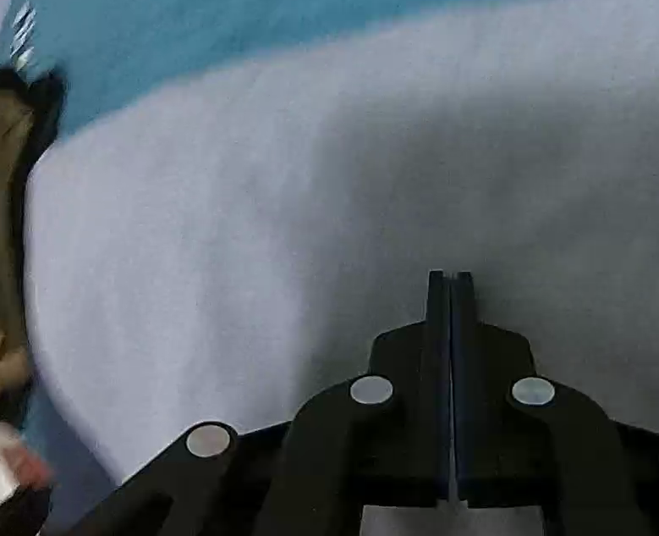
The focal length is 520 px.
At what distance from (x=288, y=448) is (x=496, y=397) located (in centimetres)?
3.5

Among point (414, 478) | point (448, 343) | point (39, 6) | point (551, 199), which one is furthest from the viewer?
point (39, 6)

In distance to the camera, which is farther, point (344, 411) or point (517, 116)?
point (517, 116)

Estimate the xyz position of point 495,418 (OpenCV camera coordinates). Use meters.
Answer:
(0.025, 0.025, 0.079)

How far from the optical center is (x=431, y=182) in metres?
0.143

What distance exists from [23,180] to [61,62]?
0.481ft

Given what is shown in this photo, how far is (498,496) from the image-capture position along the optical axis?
0.230ft

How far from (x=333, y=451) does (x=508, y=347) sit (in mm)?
42

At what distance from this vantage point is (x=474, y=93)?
0.455 feet

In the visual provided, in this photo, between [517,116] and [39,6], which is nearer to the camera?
[517,116]

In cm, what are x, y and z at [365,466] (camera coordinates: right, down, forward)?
(0.4, 3.0, 7.6)

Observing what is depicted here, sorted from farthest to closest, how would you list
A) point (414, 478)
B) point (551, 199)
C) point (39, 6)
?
point (39, 6) → point (551, 199) → point (414, 478)

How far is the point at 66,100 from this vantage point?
37.5 cm

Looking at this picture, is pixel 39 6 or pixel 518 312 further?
pixel 39 6

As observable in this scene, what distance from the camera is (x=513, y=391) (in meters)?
0.081

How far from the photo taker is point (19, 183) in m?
0.326

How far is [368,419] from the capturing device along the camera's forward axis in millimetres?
80

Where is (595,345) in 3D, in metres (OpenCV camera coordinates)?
(0.061, 0.020, 0.112)

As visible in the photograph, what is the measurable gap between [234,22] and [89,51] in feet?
0.652

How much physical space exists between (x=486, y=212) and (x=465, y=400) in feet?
0.210

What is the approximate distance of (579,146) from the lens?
4.69 inches

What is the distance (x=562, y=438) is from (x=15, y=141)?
1.260 feet

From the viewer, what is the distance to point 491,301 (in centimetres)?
12.8
